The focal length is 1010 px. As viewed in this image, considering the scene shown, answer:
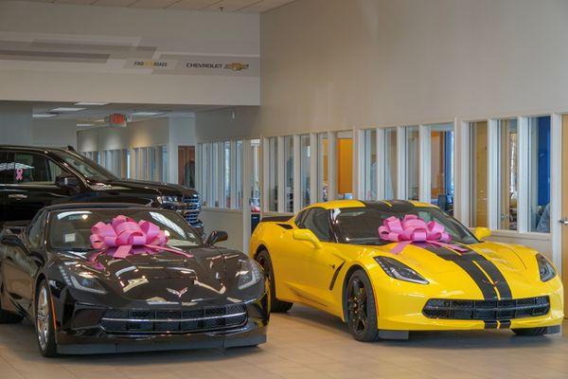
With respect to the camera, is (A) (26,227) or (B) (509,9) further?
(B) (509,9)

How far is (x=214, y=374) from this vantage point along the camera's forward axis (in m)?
7.10

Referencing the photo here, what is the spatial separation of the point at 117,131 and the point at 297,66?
59.7ft

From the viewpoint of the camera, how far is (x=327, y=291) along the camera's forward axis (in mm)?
9250

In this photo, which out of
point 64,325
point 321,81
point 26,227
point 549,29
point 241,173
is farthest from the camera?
point 241,173

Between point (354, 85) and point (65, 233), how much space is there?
327 inches

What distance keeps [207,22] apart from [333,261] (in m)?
10.8

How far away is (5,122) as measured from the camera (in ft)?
67.8

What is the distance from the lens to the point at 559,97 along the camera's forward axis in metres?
11.3

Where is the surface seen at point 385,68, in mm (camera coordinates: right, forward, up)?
(1529, 15164, 1813)

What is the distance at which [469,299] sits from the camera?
8172 mm

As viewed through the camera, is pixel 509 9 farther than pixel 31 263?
Yes

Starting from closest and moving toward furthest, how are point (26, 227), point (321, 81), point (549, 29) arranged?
1. point (26, 227)
2. point (549, 29)
3. point (321, 81)

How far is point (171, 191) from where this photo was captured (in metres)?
14.4

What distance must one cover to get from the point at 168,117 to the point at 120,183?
597 inches

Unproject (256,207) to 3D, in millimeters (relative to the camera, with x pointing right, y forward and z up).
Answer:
(-560, 20234, -351)

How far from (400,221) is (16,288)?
3556 millimetres

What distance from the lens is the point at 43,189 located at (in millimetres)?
14070

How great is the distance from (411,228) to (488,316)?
1.29m

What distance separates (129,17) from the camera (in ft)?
60.7

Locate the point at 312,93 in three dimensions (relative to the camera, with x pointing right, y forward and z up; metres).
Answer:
(0.50, 17.55, 1.67)

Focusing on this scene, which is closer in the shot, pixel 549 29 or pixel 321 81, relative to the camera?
pixel 549 29

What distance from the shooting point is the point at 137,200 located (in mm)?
14086
